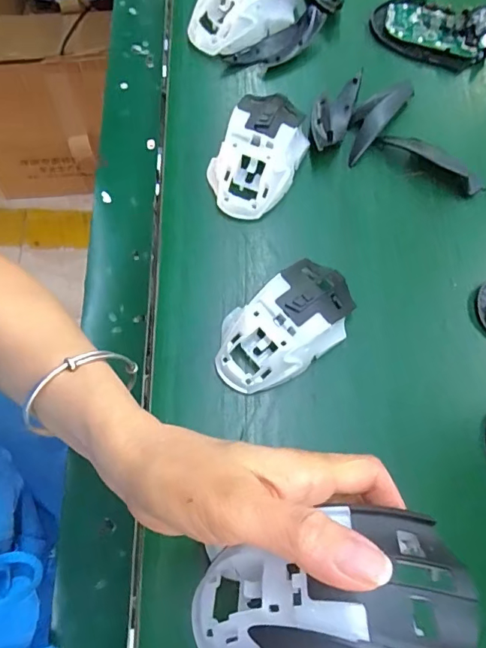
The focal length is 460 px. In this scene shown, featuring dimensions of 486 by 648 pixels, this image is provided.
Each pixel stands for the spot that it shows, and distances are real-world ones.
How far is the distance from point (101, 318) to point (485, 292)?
0.994 feet

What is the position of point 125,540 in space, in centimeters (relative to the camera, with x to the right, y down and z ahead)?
(-7.8, 14.3, 29.3)

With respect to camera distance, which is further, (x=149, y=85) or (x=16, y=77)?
(x=16, y=77)

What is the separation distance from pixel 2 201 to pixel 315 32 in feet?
3.206

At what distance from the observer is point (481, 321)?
372 millimetres

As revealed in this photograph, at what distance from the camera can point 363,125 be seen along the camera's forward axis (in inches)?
16.22

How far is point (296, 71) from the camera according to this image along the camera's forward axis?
1.476ft

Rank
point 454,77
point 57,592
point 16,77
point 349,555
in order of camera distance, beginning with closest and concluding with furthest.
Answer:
point 349,555 → point 57,592 → point 454,77 → point 16,77

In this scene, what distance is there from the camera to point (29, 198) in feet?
3.828

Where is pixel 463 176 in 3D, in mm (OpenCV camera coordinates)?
(179, -119, 394)

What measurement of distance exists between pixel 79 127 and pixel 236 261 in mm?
778

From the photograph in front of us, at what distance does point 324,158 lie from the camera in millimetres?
417

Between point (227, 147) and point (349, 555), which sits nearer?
point (349, 555)

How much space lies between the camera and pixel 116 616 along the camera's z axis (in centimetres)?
28.0

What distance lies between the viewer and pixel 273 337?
323mm

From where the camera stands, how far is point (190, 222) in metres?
0.379

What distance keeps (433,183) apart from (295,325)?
201mm

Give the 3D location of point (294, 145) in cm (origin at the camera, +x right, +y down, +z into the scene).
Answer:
(4.1, -14.2, 38.4)

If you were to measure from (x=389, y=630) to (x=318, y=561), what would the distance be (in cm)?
4.4

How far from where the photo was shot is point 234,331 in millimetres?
325

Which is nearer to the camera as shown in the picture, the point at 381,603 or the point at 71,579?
the point at 381,603

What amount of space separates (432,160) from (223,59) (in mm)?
206

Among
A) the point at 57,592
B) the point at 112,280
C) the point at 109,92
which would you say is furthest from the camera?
the point at 109,92
